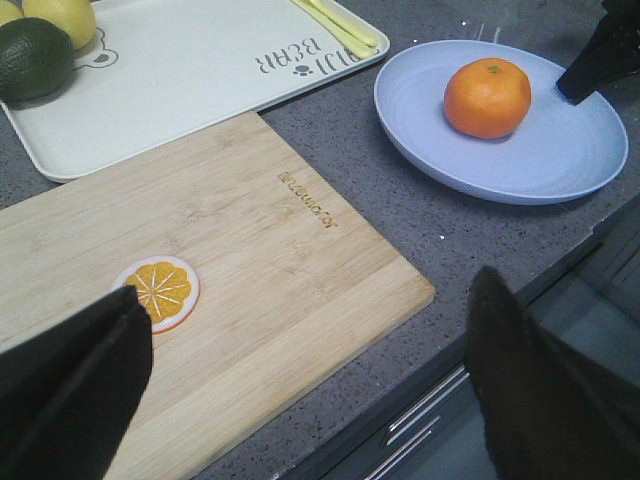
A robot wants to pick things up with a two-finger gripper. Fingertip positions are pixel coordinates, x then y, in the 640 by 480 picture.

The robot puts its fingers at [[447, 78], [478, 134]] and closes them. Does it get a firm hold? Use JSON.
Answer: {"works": true}

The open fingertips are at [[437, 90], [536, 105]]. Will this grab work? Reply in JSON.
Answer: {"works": true}

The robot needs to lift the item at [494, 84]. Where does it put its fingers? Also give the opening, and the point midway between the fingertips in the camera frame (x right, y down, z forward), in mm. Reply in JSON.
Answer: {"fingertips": [[437, 99], [534, 104]], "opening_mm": 89, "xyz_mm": [151, -106, 450]}

